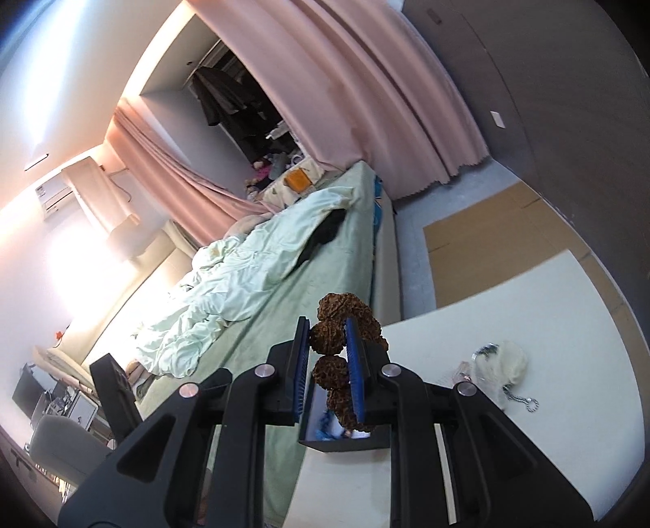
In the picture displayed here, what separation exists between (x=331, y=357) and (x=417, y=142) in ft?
5.242

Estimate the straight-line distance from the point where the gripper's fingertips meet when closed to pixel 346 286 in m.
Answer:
0.509

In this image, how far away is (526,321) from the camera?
0.789ft

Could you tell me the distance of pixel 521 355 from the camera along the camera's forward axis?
0.217 meters

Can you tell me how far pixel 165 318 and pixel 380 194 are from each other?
4.739 feet

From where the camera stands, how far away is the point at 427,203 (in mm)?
1557

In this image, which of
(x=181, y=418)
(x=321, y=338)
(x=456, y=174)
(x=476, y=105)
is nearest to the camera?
(x=181, y=418)

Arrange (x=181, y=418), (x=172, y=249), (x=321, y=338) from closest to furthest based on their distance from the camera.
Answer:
1. (x=181, y=418)
2. (x=321, y=338)
3. (x=172, y=249)

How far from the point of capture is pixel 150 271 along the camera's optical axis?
1.983 m

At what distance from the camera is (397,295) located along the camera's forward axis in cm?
93.5

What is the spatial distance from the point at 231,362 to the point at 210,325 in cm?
32.2

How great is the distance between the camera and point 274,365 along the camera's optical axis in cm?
8.8

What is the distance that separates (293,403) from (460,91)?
1.803 m

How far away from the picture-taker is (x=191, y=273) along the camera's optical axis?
149.9 centimetres

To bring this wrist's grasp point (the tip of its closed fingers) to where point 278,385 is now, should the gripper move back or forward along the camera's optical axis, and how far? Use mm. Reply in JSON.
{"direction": "back", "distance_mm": 52}

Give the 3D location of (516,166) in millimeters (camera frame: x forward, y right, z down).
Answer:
(1010, 1061, -523)

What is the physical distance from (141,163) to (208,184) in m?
0.873

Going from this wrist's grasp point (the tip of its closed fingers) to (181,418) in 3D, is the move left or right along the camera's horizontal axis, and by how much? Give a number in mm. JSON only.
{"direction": "left", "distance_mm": 44}

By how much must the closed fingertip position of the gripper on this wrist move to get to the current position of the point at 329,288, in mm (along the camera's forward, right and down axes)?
(516, 8, 35)

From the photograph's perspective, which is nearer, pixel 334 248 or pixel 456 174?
pixel 334 248

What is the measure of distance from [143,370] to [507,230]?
2.025m

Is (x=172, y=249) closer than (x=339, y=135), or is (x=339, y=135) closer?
(x=339, y=135)

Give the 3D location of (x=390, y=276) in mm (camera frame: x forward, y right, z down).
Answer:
(952, 253, 62)

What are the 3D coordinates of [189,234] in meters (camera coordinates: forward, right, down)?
(2.385, -1.453, -0.278)

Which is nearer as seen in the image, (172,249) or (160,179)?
(160,179)

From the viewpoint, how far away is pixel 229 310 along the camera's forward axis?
2.827ft

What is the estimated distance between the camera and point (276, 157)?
241.9cm
